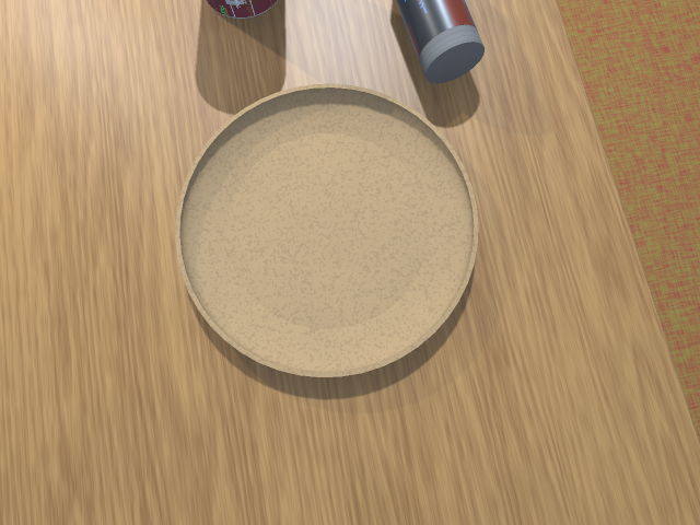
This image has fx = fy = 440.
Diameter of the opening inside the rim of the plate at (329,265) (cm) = 22
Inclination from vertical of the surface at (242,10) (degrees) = 0
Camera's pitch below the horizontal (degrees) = 80
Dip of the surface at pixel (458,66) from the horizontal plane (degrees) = 90
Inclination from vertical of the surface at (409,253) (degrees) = 90
